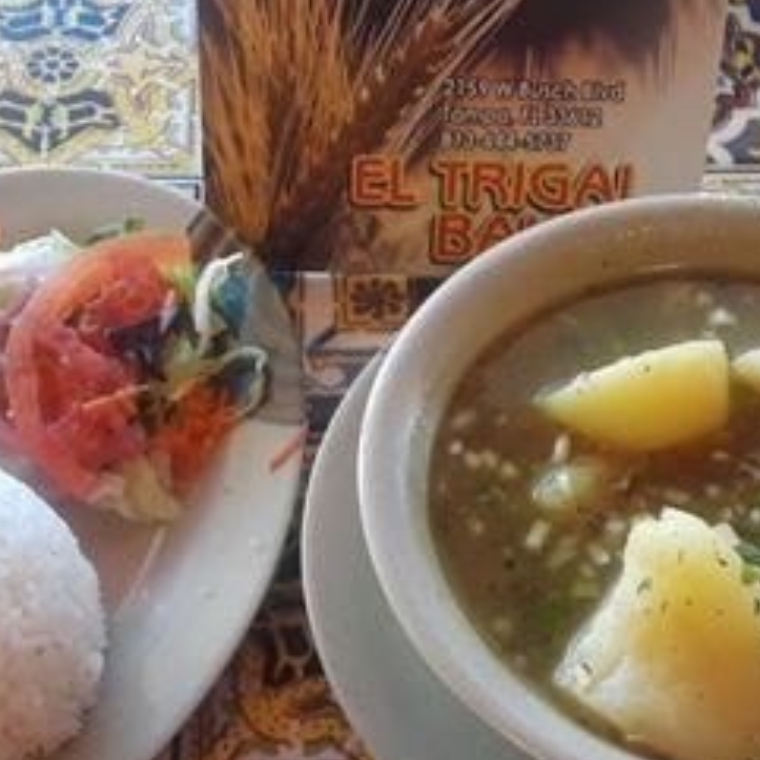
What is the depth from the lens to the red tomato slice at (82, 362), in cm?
41.5
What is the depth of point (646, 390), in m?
0.330
